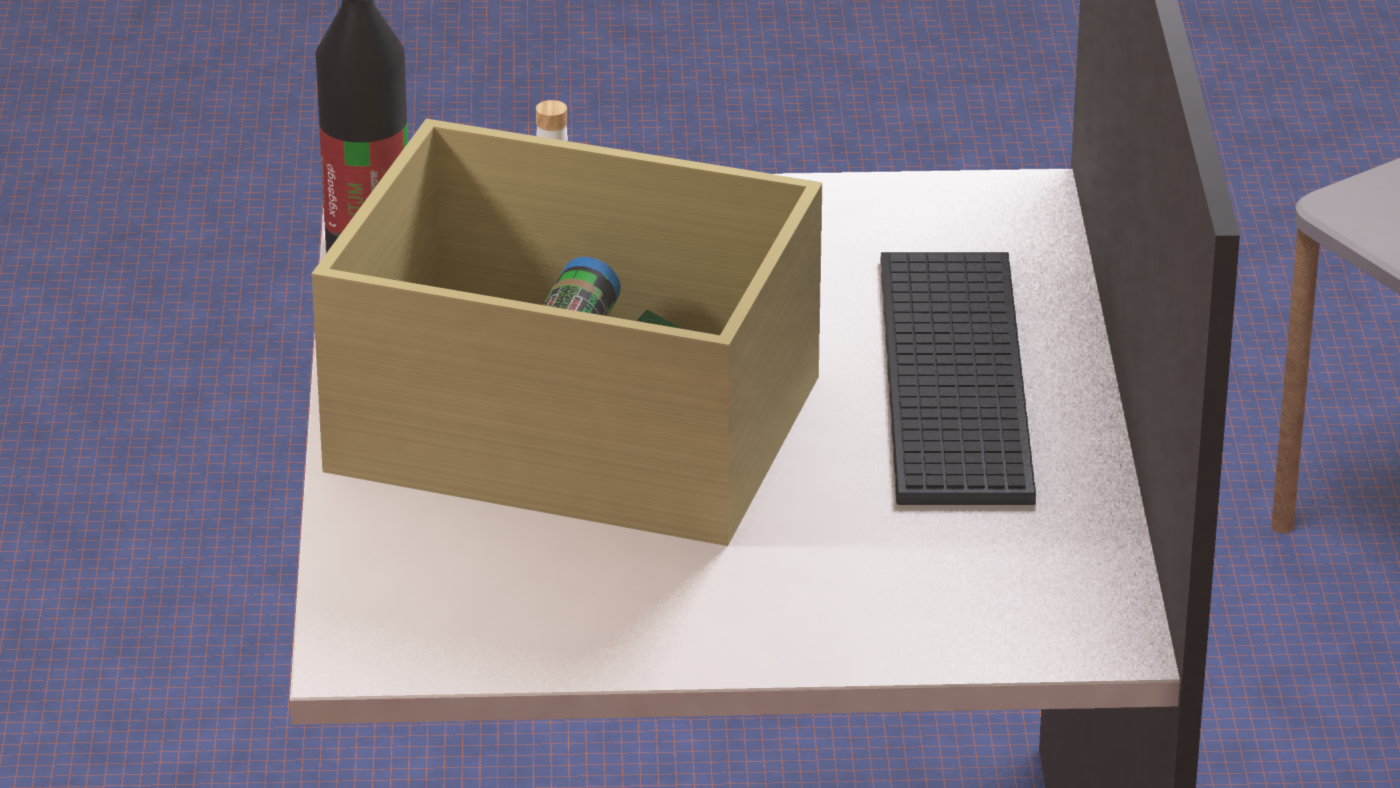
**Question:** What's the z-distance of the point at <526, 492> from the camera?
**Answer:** Approx. 4.1 m.

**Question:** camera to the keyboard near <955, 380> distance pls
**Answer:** Approx. 4.3 m.

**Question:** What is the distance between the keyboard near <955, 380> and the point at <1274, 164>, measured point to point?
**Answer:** Approx. 2.0 m.

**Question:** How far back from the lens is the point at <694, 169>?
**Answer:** Approx. 4.2 m.

